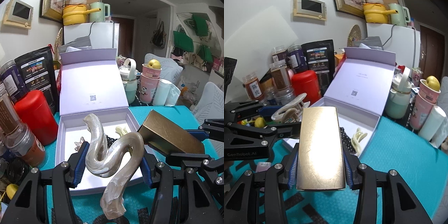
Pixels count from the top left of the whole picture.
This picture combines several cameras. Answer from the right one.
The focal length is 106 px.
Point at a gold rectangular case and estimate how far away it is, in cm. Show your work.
Position in the image: (321, 148)
Opposite edges: (298, 148), (342, 148)
Span in pixels = 342 - 298 = 44 px
Physical span ≈ 4.3 cm
Depth = focal length * physical span / span in pixels = 106 * 4.3 / 44 = 10.4 cm
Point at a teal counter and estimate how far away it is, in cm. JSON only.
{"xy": [400, 155], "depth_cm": 22.2}
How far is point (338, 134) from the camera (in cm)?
10.8
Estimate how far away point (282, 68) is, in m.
0.313
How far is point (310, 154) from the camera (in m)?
0.097
